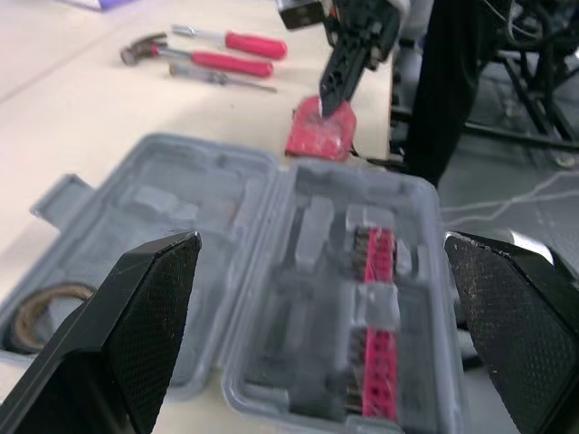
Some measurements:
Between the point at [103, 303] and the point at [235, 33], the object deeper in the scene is the point at [235, 33].
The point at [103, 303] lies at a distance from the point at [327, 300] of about 7 in.
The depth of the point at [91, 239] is 9 in.
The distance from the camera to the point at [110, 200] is 10 in.
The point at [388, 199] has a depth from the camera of 11 in.
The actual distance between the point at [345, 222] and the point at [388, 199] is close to 2 in.
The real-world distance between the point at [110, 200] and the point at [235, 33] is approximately 13 in.
